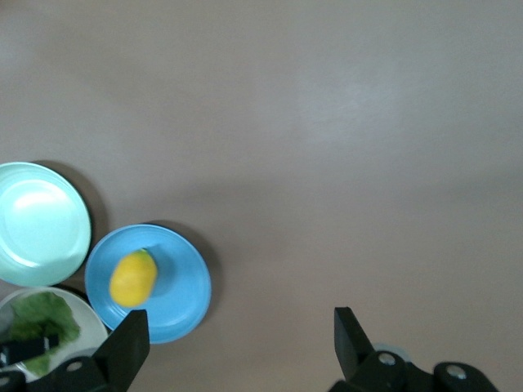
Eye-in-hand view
| left or right from the jaws to the lemon at (133, 278) | Left |
| remaining stroke from the gripper tips to the lemon at (133, 278) | 11.3 inches |
